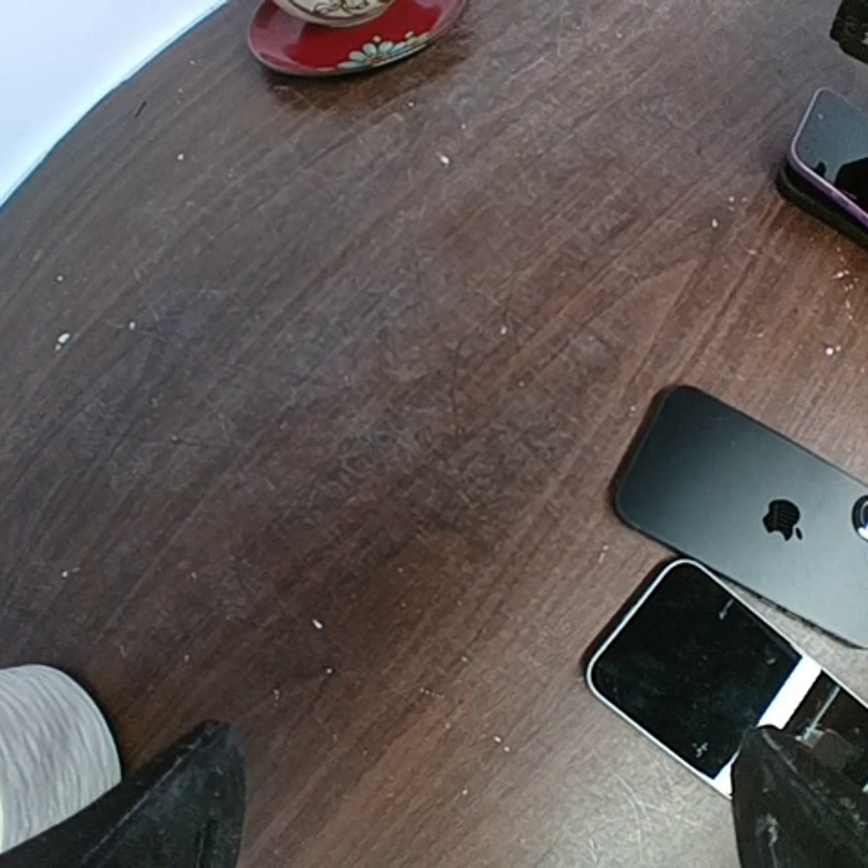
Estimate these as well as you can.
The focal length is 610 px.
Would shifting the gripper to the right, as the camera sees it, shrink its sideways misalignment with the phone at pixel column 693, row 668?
yes

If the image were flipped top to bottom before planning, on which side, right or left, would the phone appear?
right

